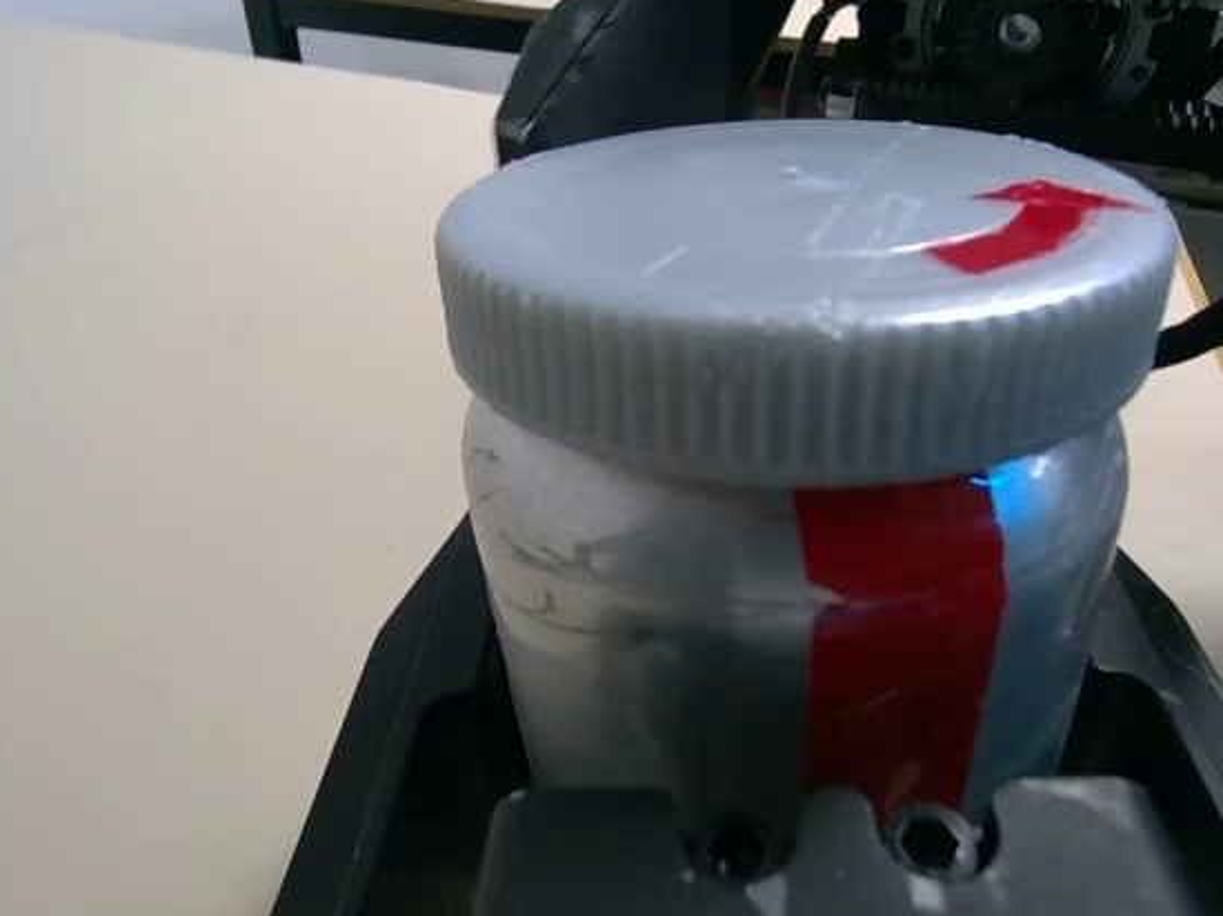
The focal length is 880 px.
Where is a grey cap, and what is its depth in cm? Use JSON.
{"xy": [774, 303], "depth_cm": 5.4}
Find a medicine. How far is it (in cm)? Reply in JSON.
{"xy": [801, 372], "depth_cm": 5.3}
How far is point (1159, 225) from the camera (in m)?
0.065
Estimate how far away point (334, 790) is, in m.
0.071
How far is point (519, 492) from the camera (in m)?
0.067
